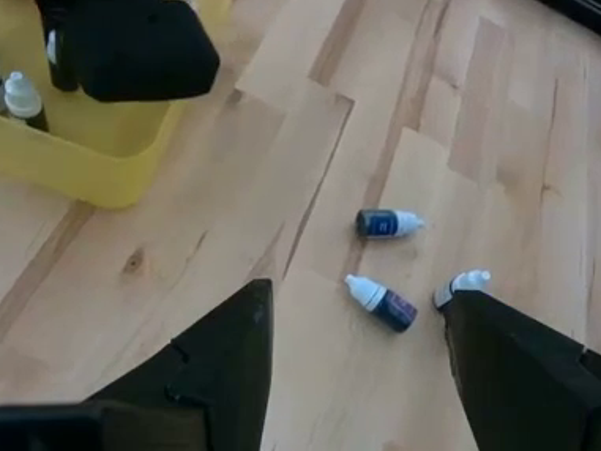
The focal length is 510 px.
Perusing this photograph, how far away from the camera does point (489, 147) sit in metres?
0.43

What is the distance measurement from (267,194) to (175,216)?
62 mm

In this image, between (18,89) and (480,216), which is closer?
(18,89)

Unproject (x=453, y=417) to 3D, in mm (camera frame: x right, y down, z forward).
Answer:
(94, 117, 310)

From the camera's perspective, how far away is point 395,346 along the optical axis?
0.32 meters

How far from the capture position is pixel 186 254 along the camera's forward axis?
309 millimetres

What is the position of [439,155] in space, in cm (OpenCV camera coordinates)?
(11.3, -5.7, 40.8)

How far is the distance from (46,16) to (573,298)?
38.9 centimetres

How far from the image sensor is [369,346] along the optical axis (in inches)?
12.45

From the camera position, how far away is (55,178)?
286 mm

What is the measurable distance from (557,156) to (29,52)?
430mm

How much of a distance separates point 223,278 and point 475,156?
9.40 inches

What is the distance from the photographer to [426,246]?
363 mm

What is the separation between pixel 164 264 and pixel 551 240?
297 millimetres

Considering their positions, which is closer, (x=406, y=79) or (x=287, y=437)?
(x=287, y=437)

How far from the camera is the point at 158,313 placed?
28.9 centimetres

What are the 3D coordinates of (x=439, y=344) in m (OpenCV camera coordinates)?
(0.091, 0.077, 0.330)

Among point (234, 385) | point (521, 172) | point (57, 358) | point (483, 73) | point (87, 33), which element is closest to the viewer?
point (234, 385)

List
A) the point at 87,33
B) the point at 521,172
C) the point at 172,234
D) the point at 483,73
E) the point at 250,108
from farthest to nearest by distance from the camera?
the point at 483,73, the point at 521,172, the point at 250,108, the point at 172,234, the point at 87,33

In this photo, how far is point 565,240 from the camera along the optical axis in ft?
1.33

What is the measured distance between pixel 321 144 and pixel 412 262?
10.9cm

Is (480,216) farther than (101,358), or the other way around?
(480,216)

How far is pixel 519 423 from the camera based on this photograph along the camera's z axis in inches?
2.99
